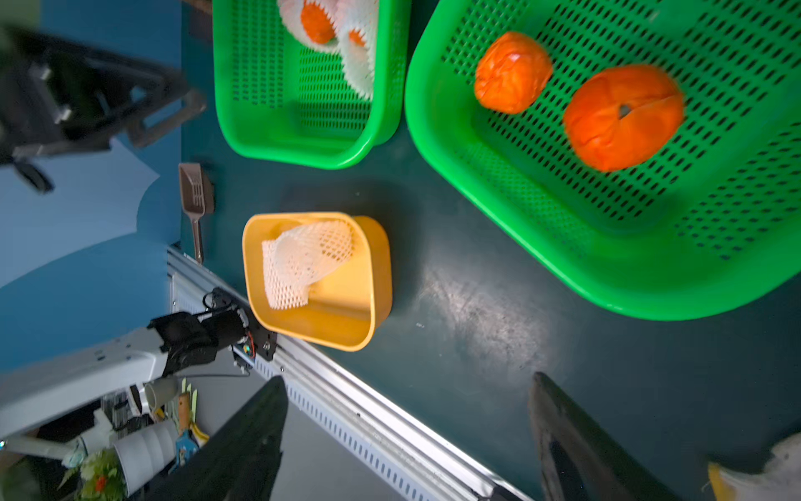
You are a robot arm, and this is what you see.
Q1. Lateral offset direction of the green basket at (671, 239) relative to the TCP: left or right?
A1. right

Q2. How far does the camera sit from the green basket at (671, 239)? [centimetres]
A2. 21.6 centimetres

